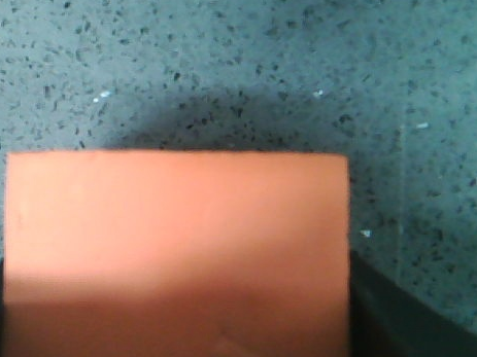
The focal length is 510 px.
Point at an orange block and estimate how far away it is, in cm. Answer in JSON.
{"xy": [160, 266], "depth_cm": 8.0}
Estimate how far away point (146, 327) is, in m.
0.079
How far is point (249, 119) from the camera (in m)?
0.159
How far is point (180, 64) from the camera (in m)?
0.162
